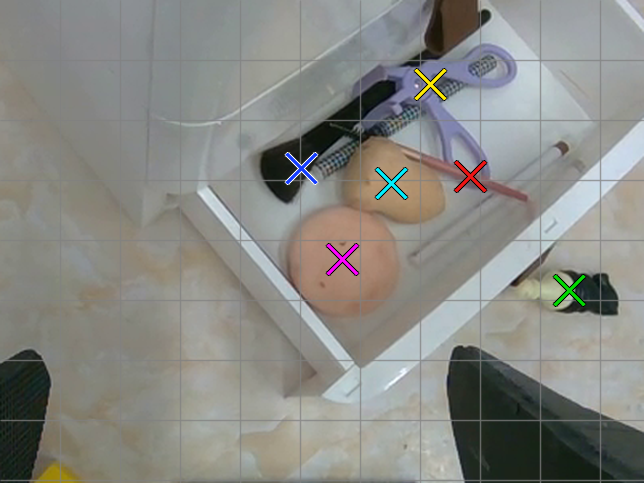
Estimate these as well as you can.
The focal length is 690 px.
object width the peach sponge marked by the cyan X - 54 mm
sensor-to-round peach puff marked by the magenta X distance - 355 mm
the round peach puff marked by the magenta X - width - 59 mm
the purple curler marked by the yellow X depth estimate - 375 mm
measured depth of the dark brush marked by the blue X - 363 mm
